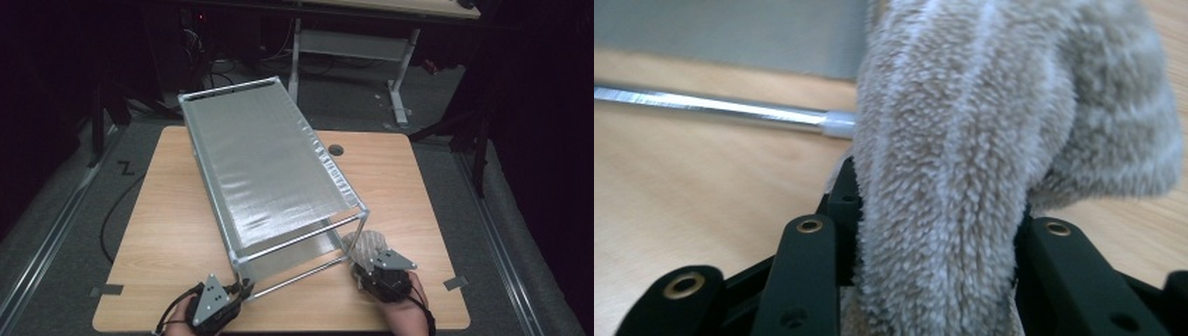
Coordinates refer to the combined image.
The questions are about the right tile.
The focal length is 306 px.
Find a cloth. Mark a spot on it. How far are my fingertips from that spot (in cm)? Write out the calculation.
Where the fingertips would meet: pixel (915, 185), depth ≈ 11.2 cm
Cloth: pixel (966, 140), depth ≈ 6.7 cm
Forward = object depth - fingertip depth = 6.7 - 11.2 = -4.5 cm
Right of the fingertips ≈ 0.8 cm
Down from the fingertips ≈ -1.3 cm
Distance = √(forward² + right² + down²) = √((-4.5)² + 0.8² + (-1.3)²) = 4.8 cm
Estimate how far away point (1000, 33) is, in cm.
7.0
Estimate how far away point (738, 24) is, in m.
0.166
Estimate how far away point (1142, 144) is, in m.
0.074
